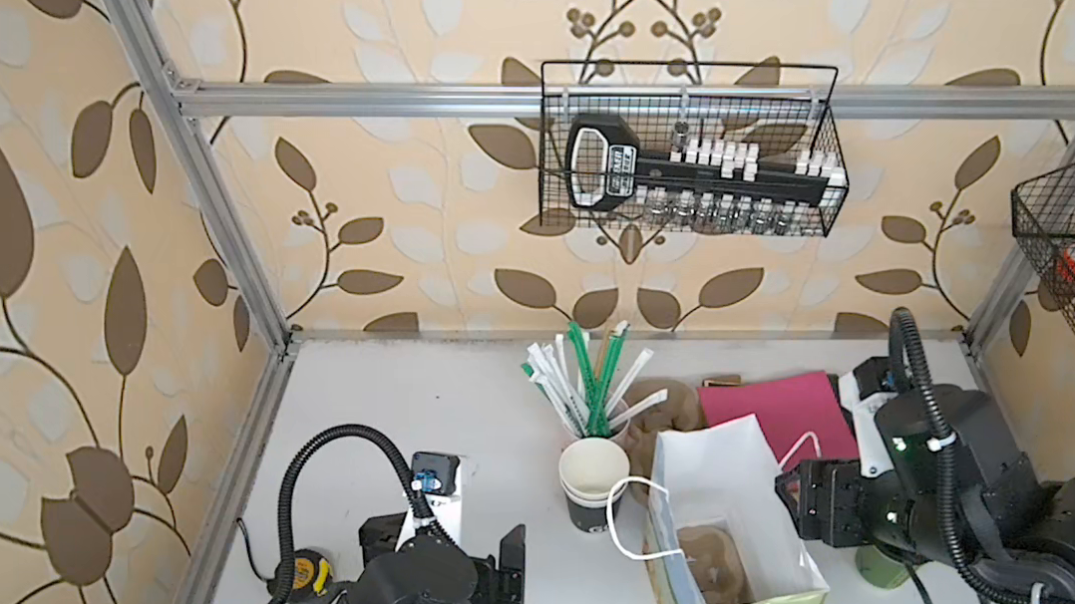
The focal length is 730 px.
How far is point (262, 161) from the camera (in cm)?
101.9
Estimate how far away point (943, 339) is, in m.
1.238
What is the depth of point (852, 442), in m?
1.033
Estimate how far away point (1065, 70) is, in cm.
91.3
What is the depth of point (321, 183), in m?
1.055
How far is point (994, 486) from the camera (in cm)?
44.7
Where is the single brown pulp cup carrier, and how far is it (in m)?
(710, 552), 0.955 m
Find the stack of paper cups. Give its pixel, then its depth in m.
(590, 467), 0.917 m
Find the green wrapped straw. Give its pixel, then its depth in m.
(598, 379), 0.975 m
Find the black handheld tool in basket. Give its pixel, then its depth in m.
(605, 165), 0.853 m
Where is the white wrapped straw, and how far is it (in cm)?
(549, 368), 94.3 cm
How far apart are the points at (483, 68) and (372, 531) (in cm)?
61.2
